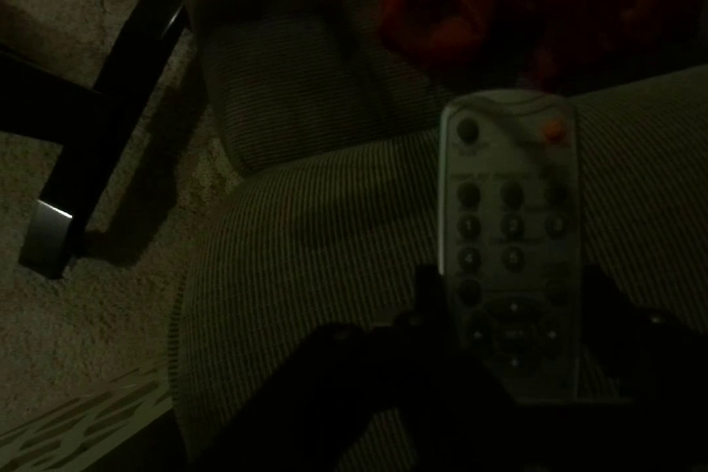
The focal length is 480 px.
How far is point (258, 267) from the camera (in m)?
0.36
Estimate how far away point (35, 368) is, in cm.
104.1
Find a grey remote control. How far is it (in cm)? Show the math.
Position in the image: (511, 210)
Edges: (437, 245), (581, 245)
Apparent span = 581 − 437 = 144 px
Actual span ≈ 4.7 cm
Depth = focal length × actual span / apparent span = 480 × 4.7 / 144 = 15.7 cm
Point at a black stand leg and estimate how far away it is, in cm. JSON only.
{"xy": [111, 131], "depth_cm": 90.3}
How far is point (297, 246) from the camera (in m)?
0.36
